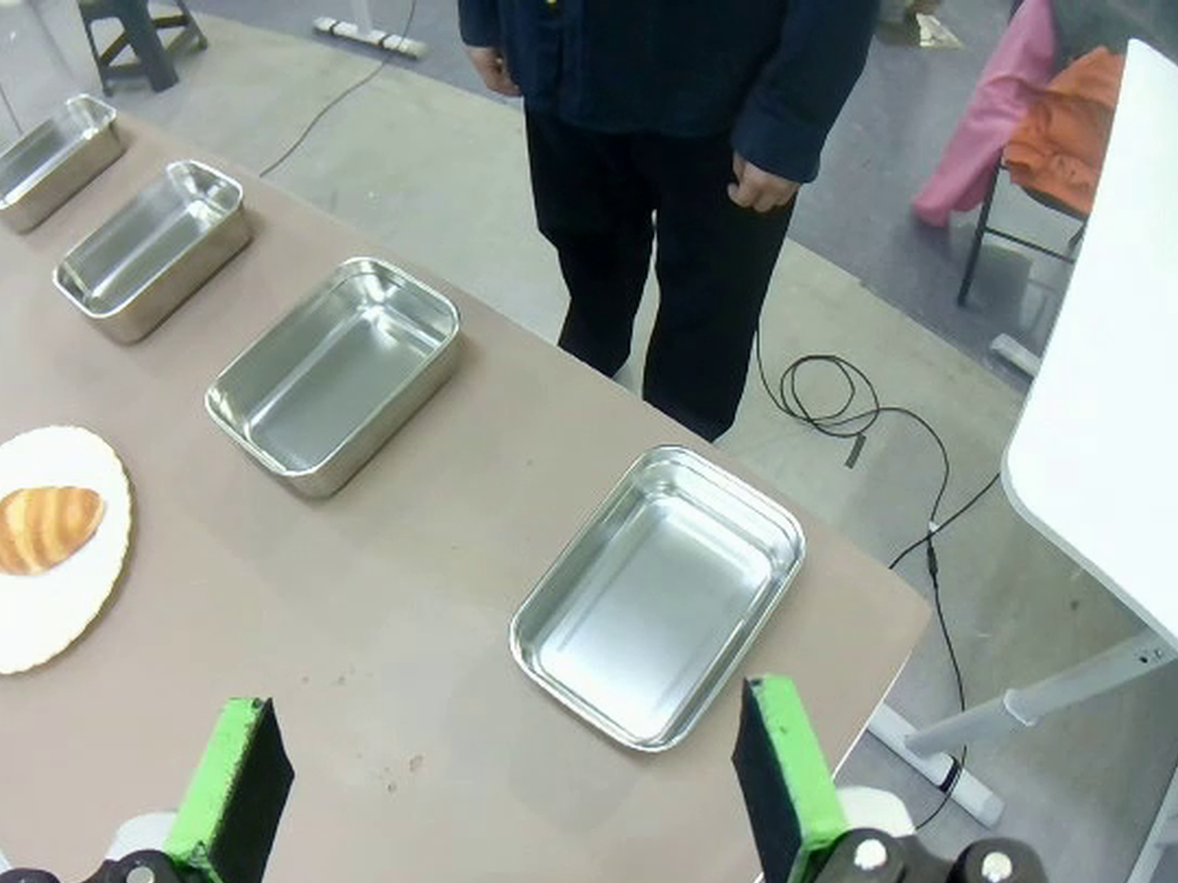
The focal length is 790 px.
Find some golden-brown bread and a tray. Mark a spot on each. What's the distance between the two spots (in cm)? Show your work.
Golden-brown bread: pixel (38, 528), depth ~ 56.1 cm
Tray: pixel (640, 622), depth ~ 52.3 cm
Offset in the image plane ~ 46.6 cm
Depth offset = 56.1 - 52.3 = 3.8 cm
Distance = sqrt(offset in the image plane**2 + depth offset**2) = sqrt(46.6**2 + 3.8**2) = 46.8 cm
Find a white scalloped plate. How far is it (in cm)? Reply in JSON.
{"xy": [3, 622], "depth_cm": 56.1}
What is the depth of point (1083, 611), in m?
1.337
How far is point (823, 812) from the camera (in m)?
0.096
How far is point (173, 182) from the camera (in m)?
0.697
